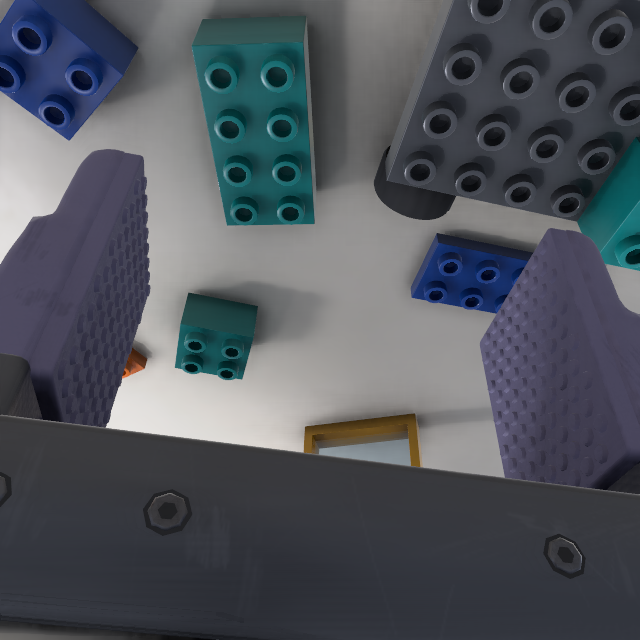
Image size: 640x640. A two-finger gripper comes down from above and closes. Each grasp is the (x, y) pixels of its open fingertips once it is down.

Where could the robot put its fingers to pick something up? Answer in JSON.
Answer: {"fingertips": [[157, 318], [275, 340]]}

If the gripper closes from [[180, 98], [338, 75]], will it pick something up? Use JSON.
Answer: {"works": true}

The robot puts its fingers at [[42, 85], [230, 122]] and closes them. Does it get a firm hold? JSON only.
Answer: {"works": false, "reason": "finger_hits_object"}

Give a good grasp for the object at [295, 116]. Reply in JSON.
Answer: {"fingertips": [[182, 123], [345, 122]]}

